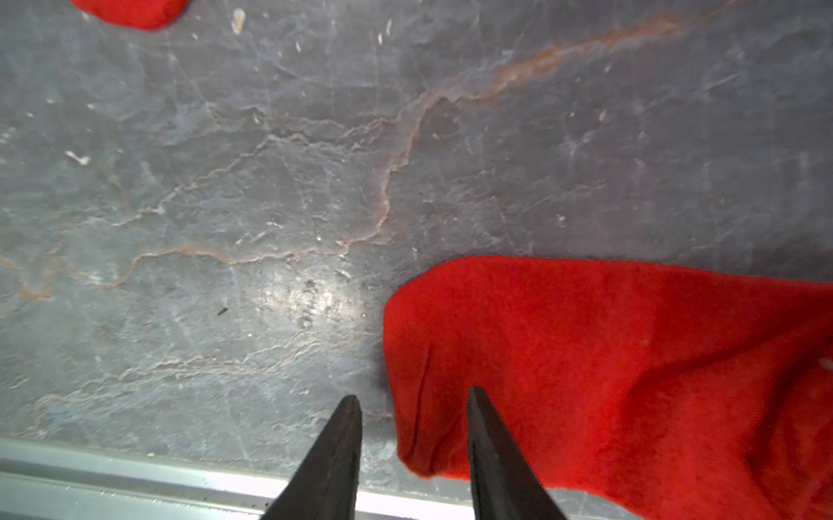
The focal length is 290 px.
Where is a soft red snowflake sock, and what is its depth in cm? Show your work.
Location: (655, 376)
Edge pixels: (605, 497), (614, 261)
Apparent size = sqrt((614 - 605)^2 + (497 - 261)^2) = 236 px
True size ≈ 7.9 cm
Distance from the camera = focal length * true size / apparent size = 290 * 7.9 / 236 = 9.7 cm
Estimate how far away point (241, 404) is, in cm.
11.8
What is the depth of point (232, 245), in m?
0.106
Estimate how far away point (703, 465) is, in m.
0.099
